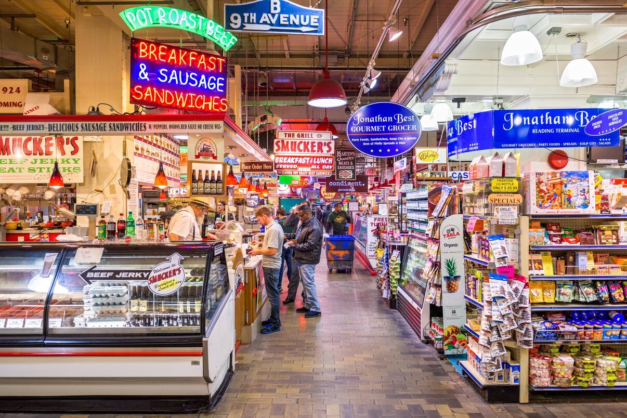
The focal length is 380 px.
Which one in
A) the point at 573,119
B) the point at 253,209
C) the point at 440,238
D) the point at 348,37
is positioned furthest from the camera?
the point at 253,209

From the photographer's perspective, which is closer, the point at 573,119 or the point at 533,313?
the point at 533,313

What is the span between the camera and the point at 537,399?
3981mm

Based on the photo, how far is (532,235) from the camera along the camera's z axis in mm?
4003

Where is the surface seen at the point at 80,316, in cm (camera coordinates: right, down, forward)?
(-225, 104, 371)

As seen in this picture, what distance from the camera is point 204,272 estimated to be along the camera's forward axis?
376 centimetres

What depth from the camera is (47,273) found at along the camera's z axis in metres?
3.74

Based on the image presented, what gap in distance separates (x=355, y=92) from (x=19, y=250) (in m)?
13.2

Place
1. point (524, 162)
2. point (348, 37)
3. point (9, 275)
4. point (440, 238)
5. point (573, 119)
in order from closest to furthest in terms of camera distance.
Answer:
point (9, 275) → point (440, 238) → point (573, 119) → point (524, 162) → point (348, 37)

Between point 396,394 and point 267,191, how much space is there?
10095mm

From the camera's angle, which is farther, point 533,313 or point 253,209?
point 253,209

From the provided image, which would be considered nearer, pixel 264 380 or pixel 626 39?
pixel 264 380

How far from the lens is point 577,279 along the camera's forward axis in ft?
13.5

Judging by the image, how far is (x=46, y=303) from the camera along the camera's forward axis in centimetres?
364

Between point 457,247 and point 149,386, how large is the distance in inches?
159

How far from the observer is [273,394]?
4.06m

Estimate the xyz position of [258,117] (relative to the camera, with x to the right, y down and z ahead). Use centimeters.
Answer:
(-162, -269, 1130)

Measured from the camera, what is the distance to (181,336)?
358 cm

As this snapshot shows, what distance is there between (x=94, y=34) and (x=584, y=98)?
32.6ft

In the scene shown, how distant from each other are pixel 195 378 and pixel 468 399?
278cm

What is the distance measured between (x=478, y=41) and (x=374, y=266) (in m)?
6.79

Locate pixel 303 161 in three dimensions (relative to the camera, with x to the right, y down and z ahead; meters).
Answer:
(-0.27, -1.27, 10.34)

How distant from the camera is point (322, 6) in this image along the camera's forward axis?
29.4 ft
